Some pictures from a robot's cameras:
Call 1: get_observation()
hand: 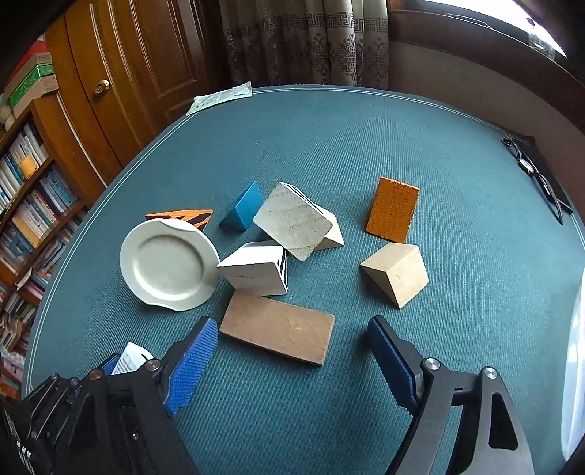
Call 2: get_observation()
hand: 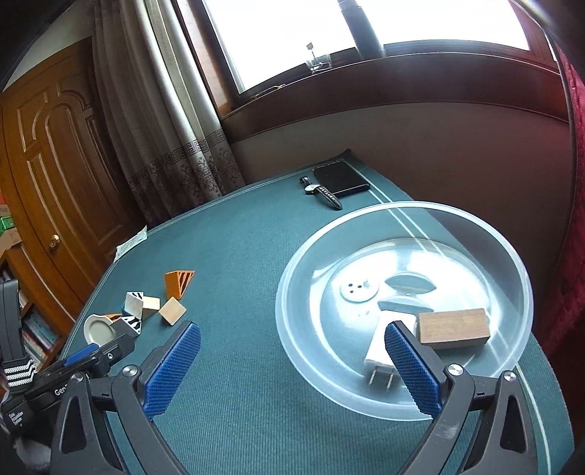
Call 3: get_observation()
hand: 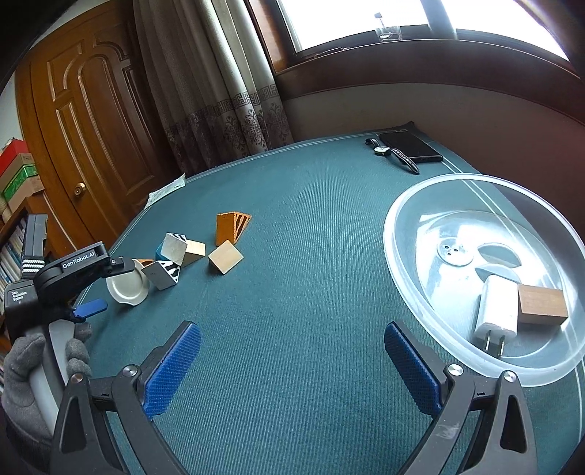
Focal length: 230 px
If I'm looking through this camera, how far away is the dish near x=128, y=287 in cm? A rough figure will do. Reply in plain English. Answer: The camera is 23 cm from the dish near x=128, y=287.
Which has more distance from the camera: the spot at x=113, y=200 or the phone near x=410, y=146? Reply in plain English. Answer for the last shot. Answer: The more distant is the spot at x=113, y=200.
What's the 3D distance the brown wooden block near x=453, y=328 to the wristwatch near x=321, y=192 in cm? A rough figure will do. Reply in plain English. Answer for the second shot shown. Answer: Roughly 29 cm.
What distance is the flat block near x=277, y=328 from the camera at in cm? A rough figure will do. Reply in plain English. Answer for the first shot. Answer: Looks like 11 cm.
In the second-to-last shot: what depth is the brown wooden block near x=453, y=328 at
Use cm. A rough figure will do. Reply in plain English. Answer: 13 cm or so.
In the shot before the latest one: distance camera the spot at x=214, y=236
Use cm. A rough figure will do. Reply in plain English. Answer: It's 40 cm away.
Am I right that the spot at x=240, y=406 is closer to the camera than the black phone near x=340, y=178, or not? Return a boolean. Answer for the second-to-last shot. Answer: True
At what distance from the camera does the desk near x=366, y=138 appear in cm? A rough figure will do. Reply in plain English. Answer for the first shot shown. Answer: That's 22 cm.
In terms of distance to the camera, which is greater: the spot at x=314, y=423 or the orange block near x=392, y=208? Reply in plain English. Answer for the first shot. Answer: Farther: the orange block near x=392, y=208
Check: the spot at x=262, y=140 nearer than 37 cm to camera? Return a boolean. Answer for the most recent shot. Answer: False
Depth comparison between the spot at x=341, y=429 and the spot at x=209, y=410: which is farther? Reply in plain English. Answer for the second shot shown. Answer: My answer is the spot at x=209, y=410.
